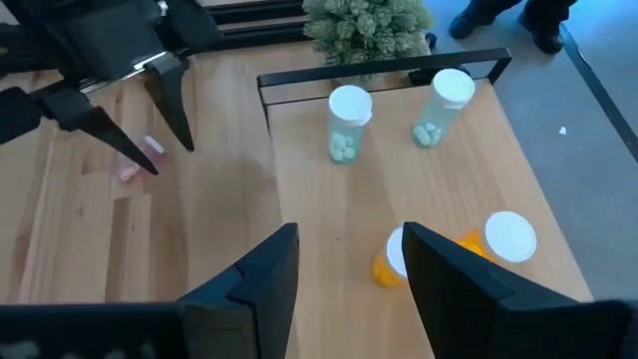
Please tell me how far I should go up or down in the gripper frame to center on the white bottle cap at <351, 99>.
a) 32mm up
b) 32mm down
a)

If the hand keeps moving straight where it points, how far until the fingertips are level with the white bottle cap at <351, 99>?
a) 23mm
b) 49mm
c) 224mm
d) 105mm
d)

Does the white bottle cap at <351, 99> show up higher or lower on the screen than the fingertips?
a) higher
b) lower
a)

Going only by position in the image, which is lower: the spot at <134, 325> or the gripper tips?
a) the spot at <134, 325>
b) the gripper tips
a)

